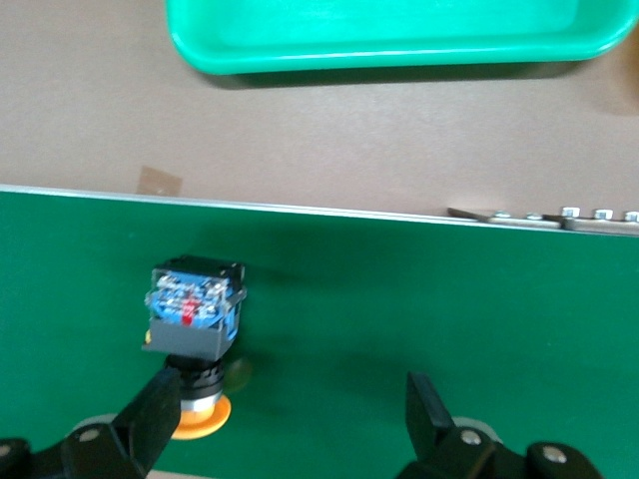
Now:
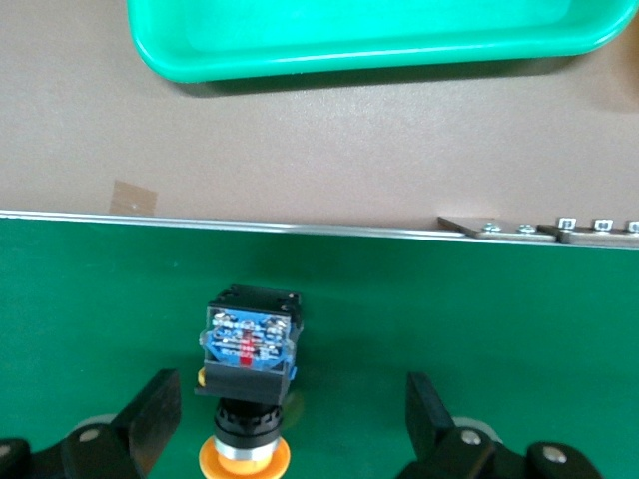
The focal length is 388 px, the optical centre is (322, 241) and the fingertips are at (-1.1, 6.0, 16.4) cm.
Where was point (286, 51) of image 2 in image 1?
[310, 48]
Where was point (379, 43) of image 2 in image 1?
[399, 44]
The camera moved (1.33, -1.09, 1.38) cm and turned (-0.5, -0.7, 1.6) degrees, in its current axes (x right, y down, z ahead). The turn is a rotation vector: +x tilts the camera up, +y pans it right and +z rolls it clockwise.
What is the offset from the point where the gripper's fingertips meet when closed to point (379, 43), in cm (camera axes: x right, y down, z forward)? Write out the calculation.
Same point in image 1: (399, 44)
Lens distortion: small
Corrected for the turn = (399, 44) rotated by (0.5, 0.7, -1.6) degrees = (399, 37)
Disparity in x = 399 - 379 = 20 px
Pixels from centre = 399 - 322 = 77 px
Depth = (focal length * move right - pixels from centre * move ahead) / disparity = (388 * 1.33 - 77 * 1.38) / 20 = (516.04 - 106.26) / 20 = 409.78 / 20 = 20.5 cm
Right of the camera: about 3.1 cm
Down from the camera: about -10.6 cm
From the fingertips = (right, down, depth) - fingertips = (3.1, -10.6, 20.5) - (-1.1, 6.0, 16.4) = (4.2, -16.6, 4.1) cm
Would the fingertips close on that exact spot? no
